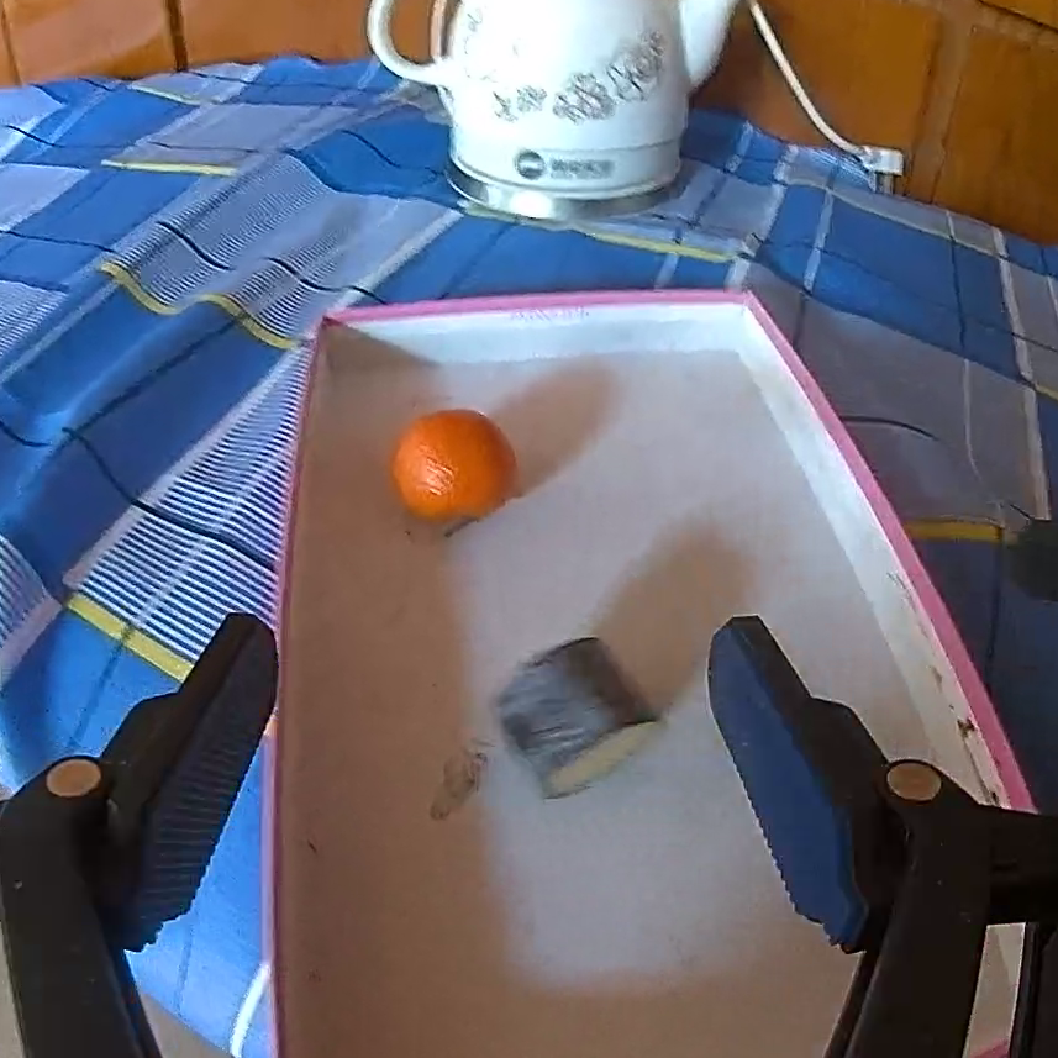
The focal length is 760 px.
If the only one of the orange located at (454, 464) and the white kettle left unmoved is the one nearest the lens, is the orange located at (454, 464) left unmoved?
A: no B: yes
B

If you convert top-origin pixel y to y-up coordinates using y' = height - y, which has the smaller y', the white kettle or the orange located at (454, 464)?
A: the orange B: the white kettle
A

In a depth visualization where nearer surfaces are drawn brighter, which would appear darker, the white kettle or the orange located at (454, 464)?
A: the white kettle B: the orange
A

